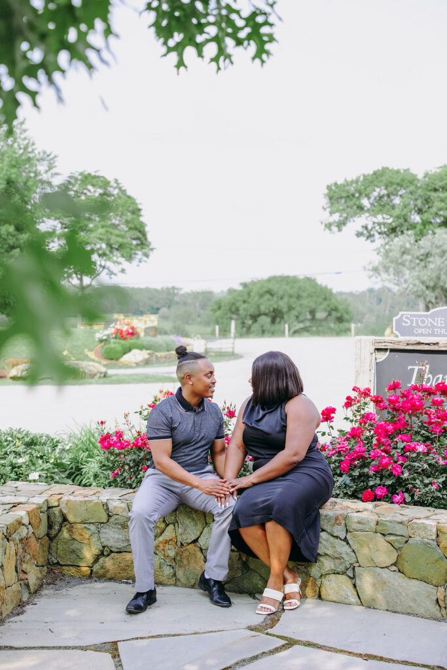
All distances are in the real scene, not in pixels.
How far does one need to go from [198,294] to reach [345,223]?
18.0 m

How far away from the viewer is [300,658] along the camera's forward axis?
247 cm

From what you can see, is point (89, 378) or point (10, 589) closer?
point (89, 378)

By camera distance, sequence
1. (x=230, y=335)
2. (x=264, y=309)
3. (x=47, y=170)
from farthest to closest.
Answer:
1. (x=264, y=309)
2. (x=230, y=335)
3. (x=47, y=170)

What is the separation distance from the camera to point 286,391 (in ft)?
10.5

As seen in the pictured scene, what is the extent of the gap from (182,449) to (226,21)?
210cm

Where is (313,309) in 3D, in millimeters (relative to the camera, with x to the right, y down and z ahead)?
(6228, -1783, 42688)

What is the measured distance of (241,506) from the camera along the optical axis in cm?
307

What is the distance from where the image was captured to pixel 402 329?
5.36 meters

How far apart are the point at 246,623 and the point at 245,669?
17.7 inches

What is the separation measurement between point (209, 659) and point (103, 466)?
196 centimetres

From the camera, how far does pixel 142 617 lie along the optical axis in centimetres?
291

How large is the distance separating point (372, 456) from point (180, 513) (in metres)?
1.11

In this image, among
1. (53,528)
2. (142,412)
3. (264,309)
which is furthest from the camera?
(264,309)

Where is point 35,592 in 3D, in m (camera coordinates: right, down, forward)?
(-1.00, 1.37, 3.30)

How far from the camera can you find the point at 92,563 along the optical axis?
352 centimetres

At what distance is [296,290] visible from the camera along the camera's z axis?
4319cm

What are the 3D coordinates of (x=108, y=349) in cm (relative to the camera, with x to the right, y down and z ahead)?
(-358, 46, 1922)

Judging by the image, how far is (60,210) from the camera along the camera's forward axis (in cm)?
65

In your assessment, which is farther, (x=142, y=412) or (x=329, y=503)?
(x=142, y=412)

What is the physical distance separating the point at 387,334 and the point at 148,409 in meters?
19.3

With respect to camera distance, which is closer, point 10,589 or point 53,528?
point 10,589

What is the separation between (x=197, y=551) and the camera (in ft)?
11.0
